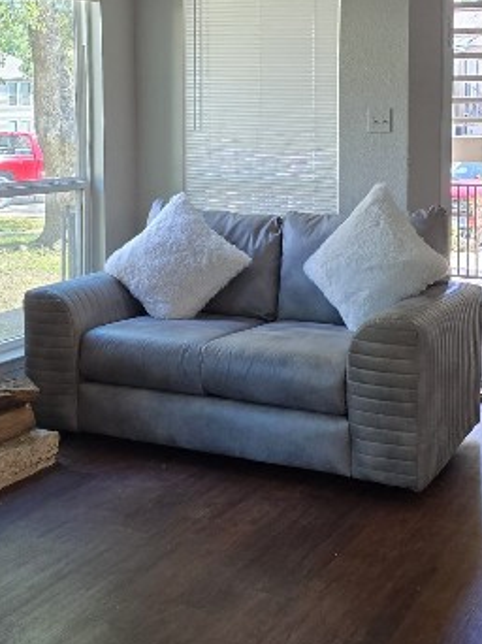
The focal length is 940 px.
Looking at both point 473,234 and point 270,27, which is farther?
point 473,234

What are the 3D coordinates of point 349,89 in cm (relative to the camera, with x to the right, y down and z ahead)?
(56, -120, 474)

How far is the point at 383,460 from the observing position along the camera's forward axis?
3.51m

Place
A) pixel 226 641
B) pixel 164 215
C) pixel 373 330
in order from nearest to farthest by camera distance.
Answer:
pixel 226 641 → pixel 373 330 → pixel 164 215

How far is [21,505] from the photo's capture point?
11.6 feet

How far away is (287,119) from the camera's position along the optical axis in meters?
5.01

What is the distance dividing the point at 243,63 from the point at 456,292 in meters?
1.96

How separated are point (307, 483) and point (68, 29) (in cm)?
273

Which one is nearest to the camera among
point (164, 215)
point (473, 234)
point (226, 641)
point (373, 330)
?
point (226, 641)

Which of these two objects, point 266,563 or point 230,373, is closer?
point 266,563

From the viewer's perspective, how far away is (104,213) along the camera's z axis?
5195 mm

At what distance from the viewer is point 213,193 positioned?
5308mm

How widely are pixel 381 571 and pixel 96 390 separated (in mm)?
1533

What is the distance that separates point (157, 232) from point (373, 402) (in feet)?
4.74

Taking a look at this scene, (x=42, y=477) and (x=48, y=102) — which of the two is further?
(x=48, y=102)

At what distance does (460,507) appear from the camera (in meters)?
3.52

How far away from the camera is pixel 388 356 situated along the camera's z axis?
11.2 ft

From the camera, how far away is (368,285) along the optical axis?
3842mm

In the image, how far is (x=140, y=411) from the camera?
3964mm

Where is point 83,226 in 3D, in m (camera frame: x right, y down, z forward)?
(-0.87, -0.53, 5.17)

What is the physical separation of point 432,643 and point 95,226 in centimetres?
318

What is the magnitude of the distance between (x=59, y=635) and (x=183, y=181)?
3.15 meters

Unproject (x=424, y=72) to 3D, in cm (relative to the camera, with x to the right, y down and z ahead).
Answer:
(92, -125, 460)
